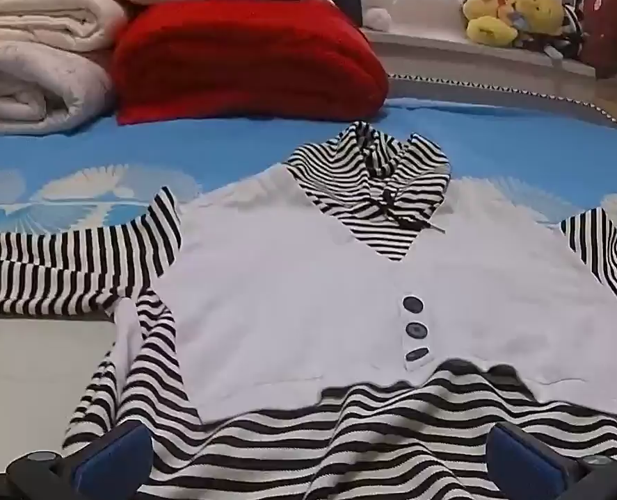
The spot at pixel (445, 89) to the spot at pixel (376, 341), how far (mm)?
My estimate is 1160 millimetres.
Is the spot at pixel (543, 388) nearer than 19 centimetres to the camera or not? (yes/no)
no
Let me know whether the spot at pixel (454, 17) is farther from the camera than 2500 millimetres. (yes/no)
no
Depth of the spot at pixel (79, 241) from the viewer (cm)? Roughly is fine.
Roughly 58 centimetres.
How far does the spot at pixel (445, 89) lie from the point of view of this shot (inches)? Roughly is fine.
Estimated at 55 inches.
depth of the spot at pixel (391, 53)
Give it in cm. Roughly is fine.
The spot at pixel (391, 53) sits about 147 centimetres away.
